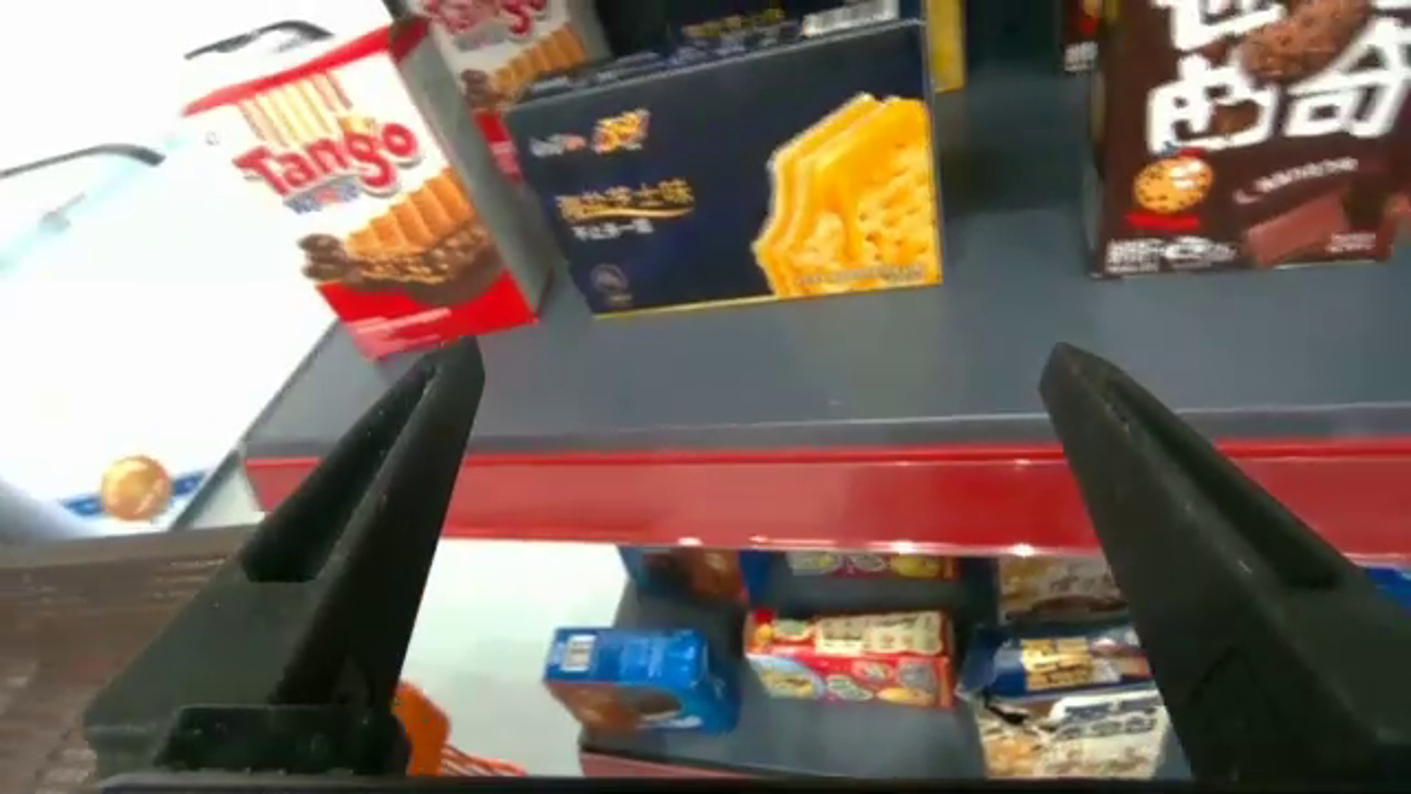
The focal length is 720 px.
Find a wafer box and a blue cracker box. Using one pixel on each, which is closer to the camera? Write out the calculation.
Wafer box: at (340, 129), depth ≈ 29.3 cm
Blue cracker box: at (633, 680), depth ≈ 56.3 cm
Depths: 29.3 < 56.3
Answer: wafer box
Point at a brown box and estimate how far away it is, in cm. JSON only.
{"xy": [1251, 124], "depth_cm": 22.1}
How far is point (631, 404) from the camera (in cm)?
29.9
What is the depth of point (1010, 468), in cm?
23.7
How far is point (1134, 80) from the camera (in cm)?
22.1
